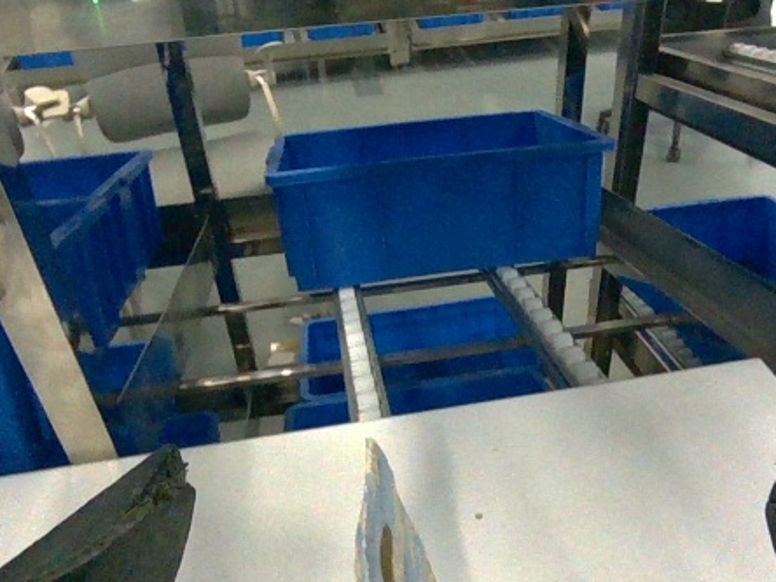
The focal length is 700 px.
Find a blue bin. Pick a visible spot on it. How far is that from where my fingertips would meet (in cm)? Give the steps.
Where the fingertips would meet: pixel (480, 471), depth: about 10.1 cm
Blue bin: pixel (504, 205), depth: about 97.0 cm
Forward = object depth - fingertip depth = 97.0 - 10.1 = 86.9 cm
Right of the fingertips: about 11.0 cm
Down from the fingertips: about -17.2 cm
Total distance = sqrt(forward^2 + right^2 + down^2) = sqrt(86.9^2 + 11.0^2 + (-17.2)^2) = 89.3 cm
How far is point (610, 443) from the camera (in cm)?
54.4
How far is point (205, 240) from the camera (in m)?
1.11
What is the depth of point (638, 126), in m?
1.17
